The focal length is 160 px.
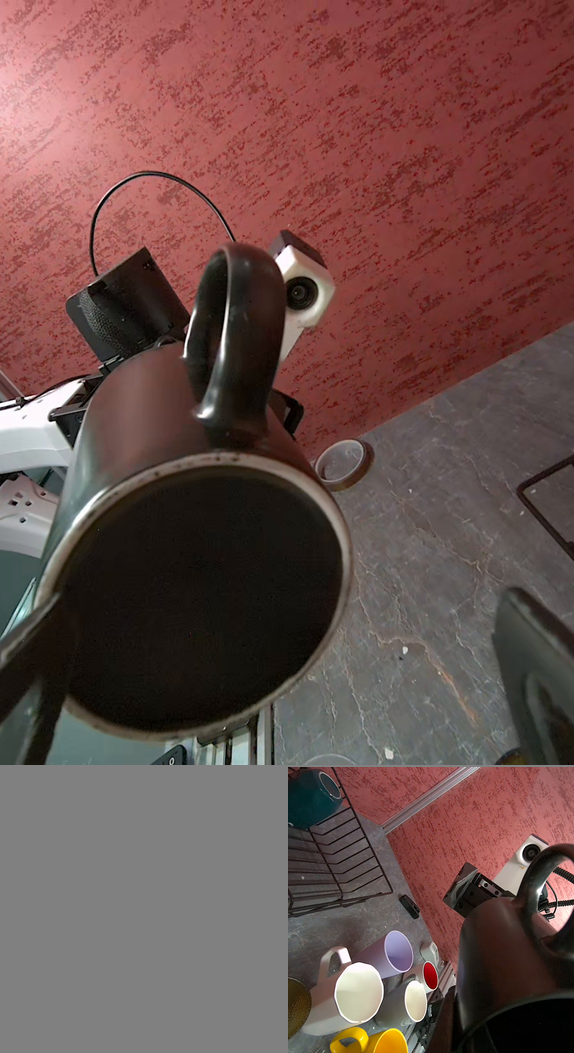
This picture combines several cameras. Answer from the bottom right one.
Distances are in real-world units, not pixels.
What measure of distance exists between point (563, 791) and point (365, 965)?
0.916 m

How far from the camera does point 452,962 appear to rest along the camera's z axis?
85.9 centimetres

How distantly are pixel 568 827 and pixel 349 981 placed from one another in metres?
0.900

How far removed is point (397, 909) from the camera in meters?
0.659

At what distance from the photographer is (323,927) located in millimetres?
396

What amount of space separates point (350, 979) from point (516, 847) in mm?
748

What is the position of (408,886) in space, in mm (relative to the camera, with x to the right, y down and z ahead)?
(-99, -109, 813)

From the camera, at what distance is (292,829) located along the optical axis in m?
0.435

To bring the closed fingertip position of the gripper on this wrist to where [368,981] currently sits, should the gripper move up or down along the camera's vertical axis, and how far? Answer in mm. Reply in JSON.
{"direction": "down", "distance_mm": 69}

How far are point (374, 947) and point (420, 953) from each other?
0.338 m

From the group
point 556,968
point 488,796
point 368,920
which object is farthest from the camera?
point 488,796

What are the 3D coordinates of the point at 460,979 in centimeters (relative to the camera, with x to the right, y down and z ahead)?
(1.7, 3.5, 8.6)

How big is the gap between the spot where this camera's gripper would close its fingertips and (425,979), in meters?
0.459

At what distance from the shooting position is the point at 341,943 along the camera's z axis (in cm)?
41.4

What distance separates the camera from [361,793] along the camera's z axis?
652 millimetres

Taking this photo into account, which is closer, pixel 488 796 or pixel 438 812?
pixel 488 796

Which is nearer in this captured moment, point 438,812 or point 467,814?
point 467,814

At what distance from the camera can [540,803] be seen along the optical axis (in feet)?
2.048

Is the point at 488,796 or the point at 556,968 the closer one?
the point at 556,968

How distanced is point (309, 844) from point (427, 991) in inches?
18.73

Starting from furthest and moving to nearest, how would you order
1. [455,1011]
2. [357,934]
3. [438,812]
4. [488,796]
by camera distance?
[438,812]
[488,796]
[357,934]
[455,1011]

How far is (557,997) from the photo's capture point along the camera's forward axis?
48mm

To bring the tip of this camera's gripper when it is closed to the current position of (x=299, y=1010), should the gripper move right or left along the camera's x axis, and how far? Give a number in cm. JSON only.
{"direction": "left", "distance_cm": 18.9}

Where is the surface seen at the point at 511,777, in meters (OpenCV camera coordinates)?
(0.357, -0.548, 0.654)

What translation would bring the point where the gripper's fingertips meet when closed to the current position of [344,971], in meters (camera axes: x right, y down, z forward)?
(-0.142, 0.035, 0.176)

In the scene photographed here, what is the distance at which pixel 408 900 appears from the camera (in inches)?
27.68

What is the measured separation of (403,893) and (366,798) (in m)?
0.371
